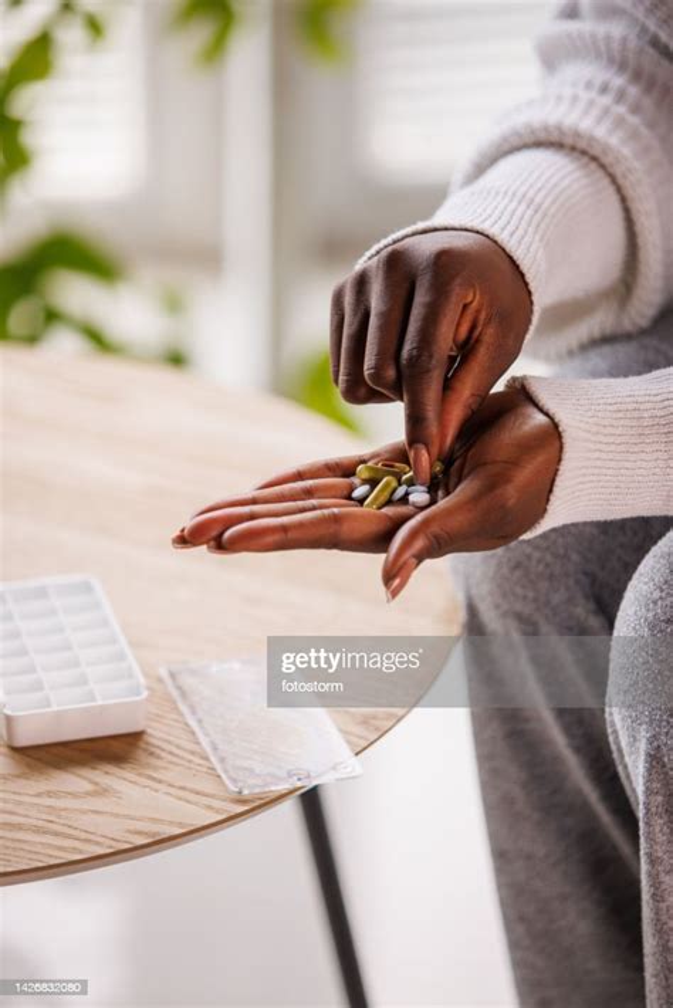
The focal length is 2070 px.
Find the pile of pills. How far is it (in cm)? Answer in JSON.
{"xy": [392, 484], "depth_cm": 96.5}
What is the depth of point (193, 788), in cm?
93.5
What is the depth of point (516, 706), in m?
1.184
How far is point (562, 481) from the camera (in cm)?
97.3
